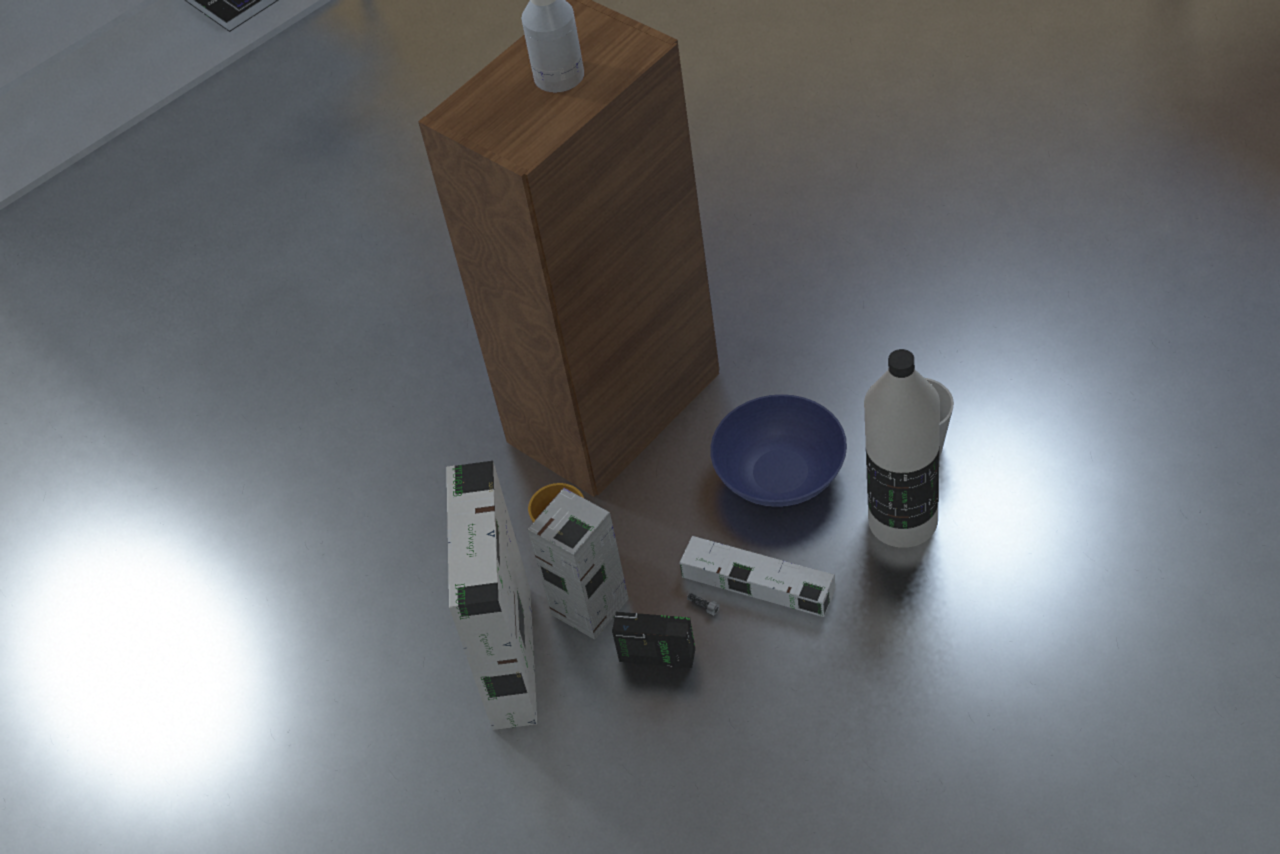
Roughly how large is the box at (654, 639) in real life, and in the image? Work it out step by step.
Actual size ≈ 9.7 cm
Opposite edges: (613, 636), (694, 643)
Size in the image = √((694 - 613)² + (643 - 636)²) = 81 px
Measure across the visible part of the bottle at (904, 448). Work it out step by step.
Actual size ≈ 8.4 cm
Opposite edges: (866, 448), (938, 448)
Size in the image = 938 - 866 = 72 px
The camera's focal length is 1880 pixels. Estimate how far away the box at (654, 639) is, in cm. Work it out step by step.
Depth = focal length × actual size / size in the image = 1880 × 9.7 / 81 = 225.1 cm
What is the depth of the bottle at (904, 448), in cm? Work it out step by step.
Depth = focal length × actual size / size in the image = 1880 × 8.4 / 72 = 219.3 cm
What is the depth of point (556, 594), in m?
2.289
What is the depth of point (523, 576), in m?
2.317
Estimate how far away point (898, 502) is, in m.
2.276
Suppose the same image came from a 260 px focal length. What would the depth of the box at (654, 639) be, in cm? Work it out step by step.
Depth = focal length × actual size / size in the image = 260 × 9.7 / 81 = 31.1 cm
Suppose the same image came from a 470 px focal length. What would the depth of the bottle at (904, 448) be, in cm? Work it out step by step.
Depth = focal length × actual size / size in the image = 470 × 8.4 / 72 = 54.8 cm
